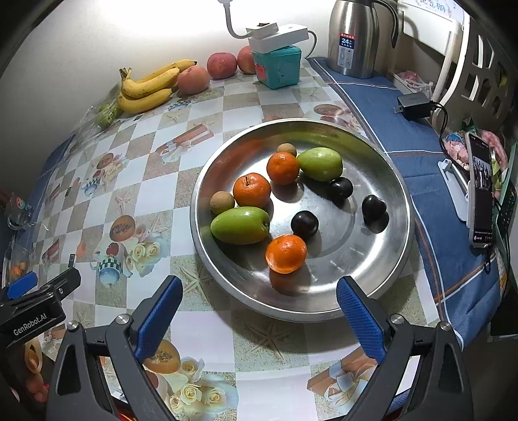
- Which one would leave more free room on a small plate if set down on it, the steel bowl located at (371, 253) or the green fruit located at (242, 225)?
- The green fruit
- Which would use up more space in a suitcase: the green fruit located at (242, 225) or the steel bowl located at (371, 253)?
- The steel bowl
